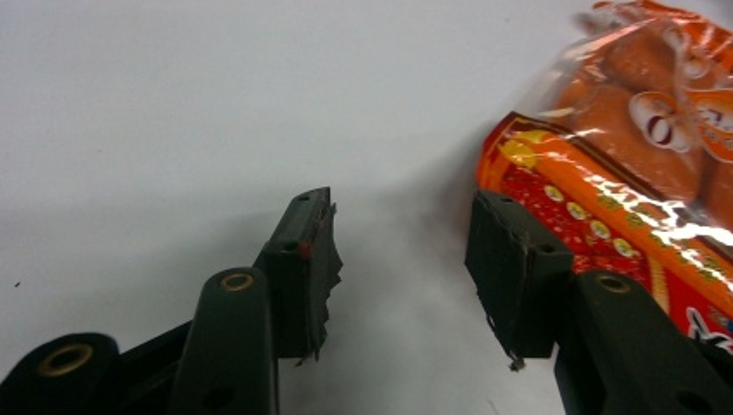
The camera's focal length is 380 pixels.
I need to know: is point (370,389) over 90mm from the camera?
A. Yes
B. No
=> A
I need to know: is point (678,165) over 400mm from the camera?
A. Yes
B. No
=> B
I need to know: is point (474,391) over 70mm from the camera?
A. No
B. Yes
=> B
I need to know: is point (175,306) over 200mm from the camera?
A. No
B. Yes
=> A
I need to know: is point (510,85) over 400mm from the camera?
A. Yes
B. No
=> B
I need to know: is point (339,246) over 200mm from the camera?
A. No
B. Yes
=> A
